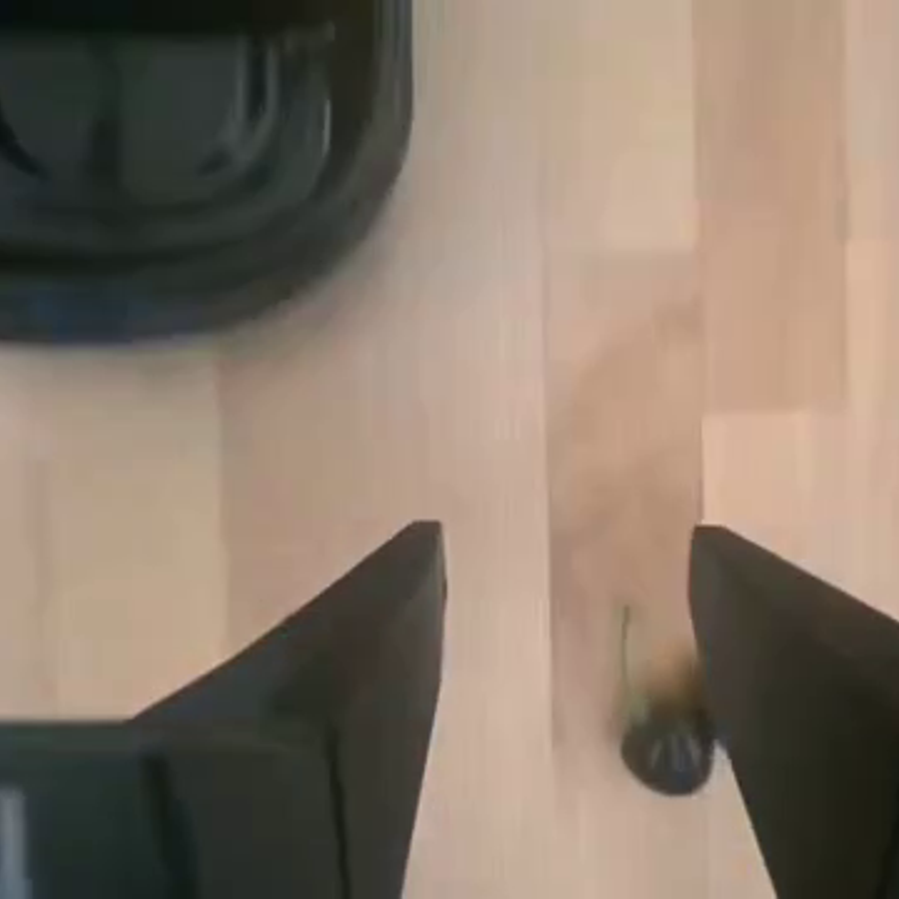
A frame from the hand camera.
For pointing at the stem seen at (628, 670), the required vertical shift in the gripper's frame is down.
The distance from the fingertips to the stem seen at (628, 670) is 145mm.
